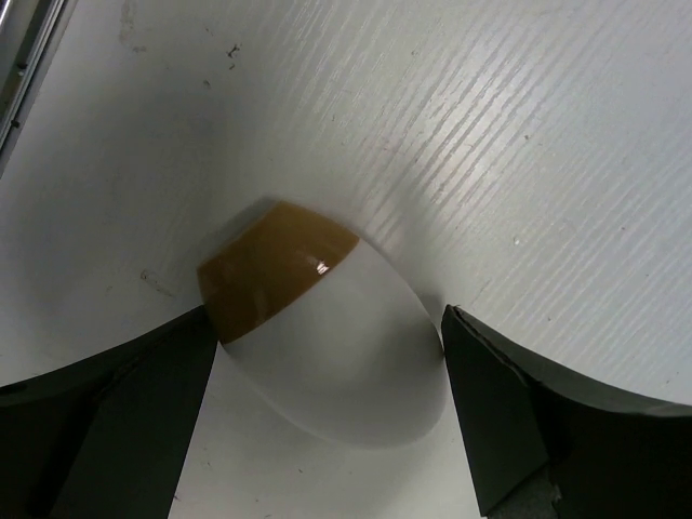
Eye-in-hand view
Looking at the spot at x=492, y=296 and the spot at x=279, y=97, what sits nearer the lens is the spot at x=279, y=97.
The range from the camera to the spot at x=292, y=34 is 5 in.
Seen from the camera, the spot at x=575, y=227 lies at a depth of 6 in.
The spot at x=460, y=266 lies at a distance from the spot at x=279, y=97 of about 3 in.
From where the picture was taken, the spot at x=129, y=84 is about 5 in away.
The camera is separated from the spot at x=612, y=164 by 5 in.
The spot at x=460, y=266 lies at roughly 6 in from the camera.
